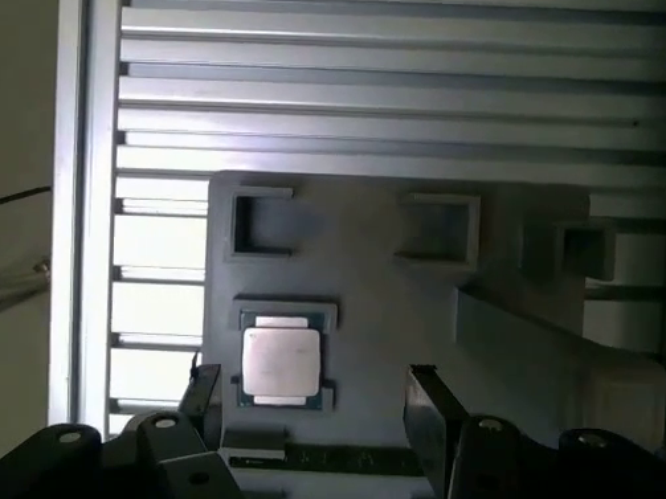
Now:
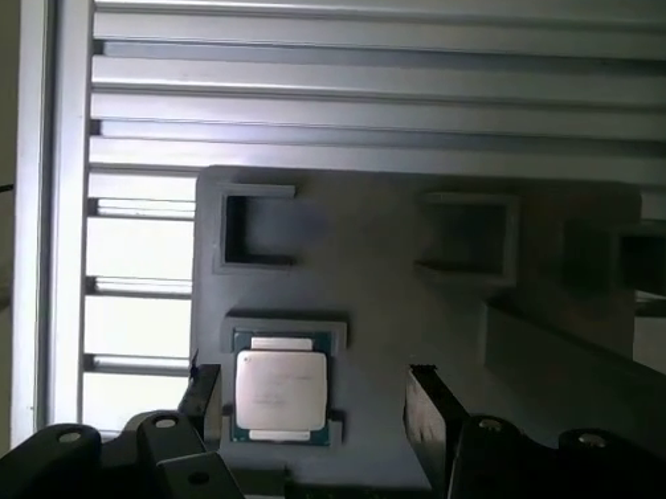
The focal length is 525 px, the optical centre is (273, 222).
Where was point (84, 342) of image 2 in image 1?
[111, 322]
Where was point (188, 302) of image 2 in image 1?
[202, 288]
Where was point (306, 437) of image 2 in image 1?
[302, 402]
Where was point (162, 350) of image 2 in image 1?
[179, 328]
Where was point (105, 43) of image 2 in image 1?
[130, 64]
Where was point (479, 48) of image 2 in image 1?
[451, 69]
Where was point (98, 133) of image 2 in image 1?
[124, 142]
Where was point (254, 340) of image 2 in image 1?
[258, 319]
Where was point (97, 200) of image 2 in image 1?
[122, 200]
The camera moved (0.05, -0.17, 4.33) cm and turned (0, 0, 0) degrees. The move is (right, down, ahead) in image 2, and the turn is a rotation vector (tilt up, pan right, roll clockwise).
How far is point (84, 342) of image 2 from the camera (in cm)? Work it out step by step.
In image 1: (111, 322)
Lens distortion: small
With the camera's turn undone = (111, 322) rotated by (0, 0, 0) degrees = (111, 322)
Disparity in x = 111 − 84 = 27 px
Pixels from centre = 111 − 273 = -162 px
Depth = (focal length × move right − pixels from centre × move ahead) / disparity = (525 × 0.05 − (-162) × 4.33) / 27 = (26.25 − (-701.46)) / 27 = 727.71 / 27 = 27.0 cm
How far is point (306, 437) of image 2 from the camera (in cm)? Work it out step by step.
In image 1: (302, 402)
Lens distortion: small
With the camera's turn undone = (302, 402) rotated by (0, 0, 0) degrees = (302, 402)
Disparity in y = 402 − 437 = -35 px
Pixels from centre = 402 − 222 = 180 px
Depth = (focal length × move down − pixels from centre × move ahead) / disparity = (525 × (-0.17) − 180 × 4.33) / (-35) = (-89.25 − 779.4) / (-35) = -868.65 / (-35) = 24.8 cm
